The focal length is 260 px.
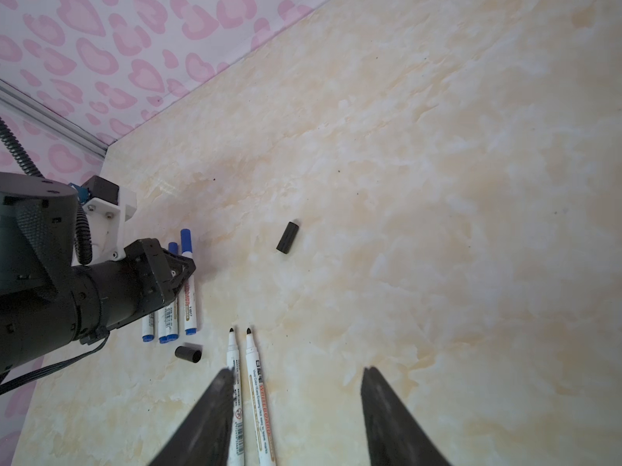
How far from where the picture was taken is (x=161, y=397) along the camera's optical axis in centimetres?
31.9

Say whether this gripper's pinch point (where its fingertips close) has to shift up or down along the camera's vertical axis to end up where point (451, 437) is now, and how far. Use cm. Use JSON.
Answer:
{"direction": "down", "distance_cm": 8.6}

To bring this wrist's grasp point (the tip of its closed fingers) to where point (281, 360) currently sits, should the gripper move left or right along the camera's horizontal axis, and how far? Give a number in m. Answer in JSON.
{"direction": "left", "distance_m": 0.025}

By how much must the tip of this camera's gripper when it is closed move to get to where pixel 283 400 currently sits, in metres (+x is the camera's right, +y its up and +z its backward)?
(-0.021, -0.101, -0.158)

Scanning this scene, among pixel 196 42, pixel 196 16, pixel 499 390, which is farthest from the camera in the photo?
pixel 196 42

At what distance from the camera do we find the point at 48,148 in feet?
2.02

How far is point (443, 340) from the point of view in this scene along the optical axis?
0.21 metres

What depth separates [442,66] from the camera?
295 millimetres

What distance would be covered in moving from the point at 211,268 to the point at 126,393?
0.20 m

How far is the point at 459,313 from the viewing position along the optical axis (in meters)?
0.21

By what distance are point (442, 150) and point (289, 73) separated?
0.28 meters

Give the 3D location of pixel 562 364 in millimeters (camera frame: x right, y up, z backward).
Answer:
(164, -81, -181)

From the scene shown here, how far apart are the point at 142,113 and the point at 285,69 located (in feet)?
1.46

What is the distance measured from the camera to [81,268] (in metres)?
0.22

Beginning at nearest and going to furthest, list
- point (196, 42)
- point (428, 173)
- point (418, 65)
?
point (428, 173), point (418, 65), point (196, 42)

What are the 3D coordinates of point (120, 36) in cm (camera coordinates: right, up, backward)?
(-37.0, 35.7, -48.5)

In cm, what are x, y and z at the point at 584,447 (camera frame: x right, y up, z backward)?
(16.3, -12.0, -16.6)

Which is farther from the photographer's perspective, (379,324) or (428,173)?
(428,173)

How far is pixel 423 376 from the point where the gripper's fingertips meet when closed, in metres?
0.16

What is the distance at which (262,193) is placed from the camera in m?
0.35

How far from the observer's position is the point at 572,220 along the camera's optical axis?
203 mm

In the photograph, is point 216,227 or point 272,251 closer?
point 272,251

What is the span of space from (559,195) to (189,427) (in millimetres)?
275

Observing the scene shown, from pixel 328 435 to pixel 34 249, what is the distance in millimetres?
254

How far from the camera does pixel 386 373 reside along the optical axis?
222mm

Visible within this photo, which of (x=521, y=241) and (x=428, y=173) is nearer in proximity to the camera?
(x=521, y=241)

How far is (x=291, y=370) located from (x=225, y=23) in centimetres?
56.1
